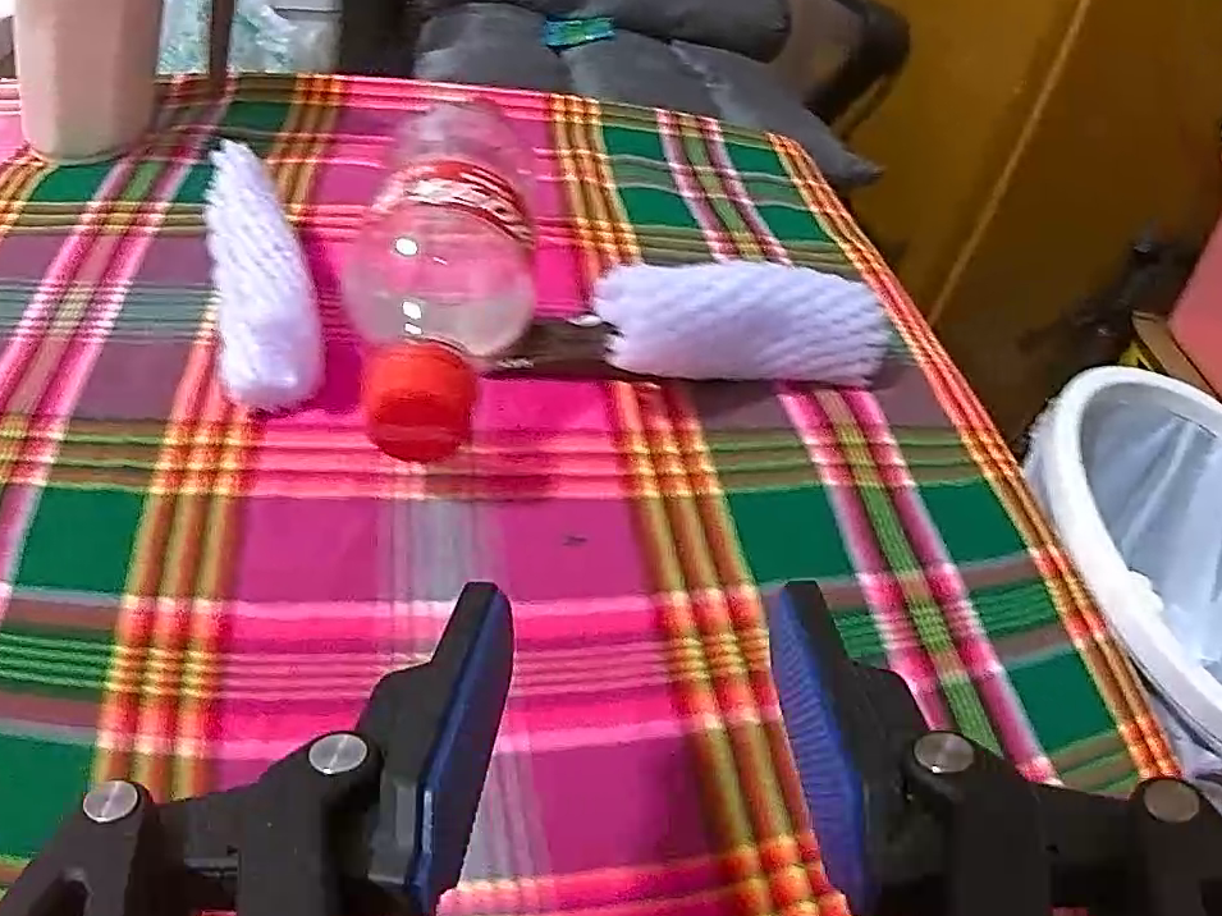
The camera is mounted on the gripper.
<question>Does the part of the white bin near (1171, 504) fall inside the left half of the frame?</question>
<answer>No.</answer>
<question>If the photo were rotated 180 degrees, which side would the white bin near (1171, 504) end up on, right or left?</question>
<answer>Left.</answer>
